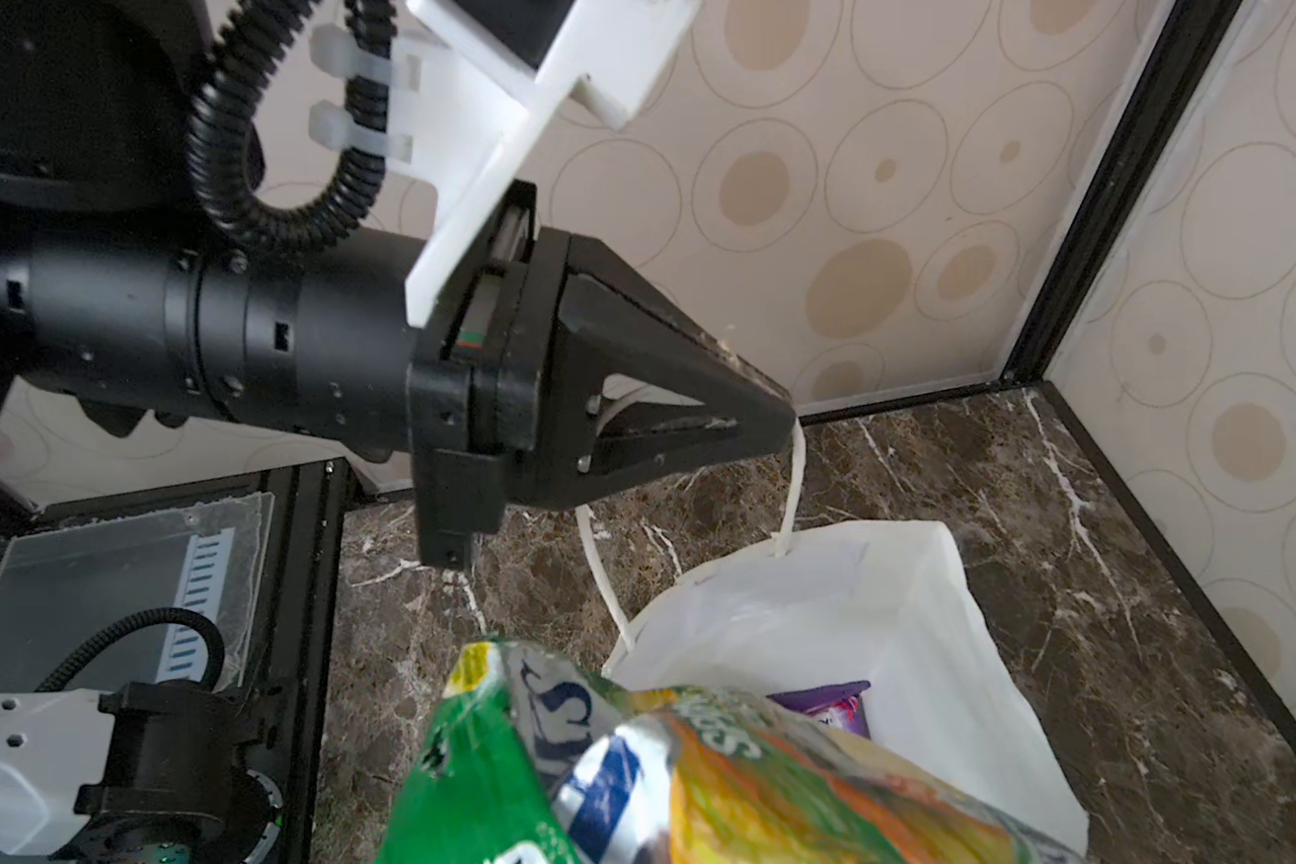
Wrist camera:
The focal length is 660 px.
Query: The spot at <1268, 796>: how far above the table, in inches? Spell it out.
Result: zero inches
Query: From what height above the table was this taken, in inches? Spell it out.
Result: twenty inches
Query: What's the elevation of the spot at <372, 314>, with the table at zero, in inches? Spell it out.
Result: fifteen inches
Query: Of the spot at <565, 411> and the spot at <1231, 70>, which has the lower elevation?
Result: the spot at <1231, 70>
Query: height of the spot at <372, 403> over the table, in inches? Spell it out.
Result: fifteen inches
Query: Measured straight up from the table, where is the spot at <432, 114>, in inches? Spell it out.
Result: seventeen inches
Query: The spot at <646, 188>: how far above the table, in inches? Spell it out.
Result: nine inches
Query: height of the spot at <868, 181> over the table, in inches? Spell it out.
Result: eight inches
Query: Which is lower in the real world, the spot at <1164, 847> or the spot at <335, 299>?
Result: the spot at <1164, 847>
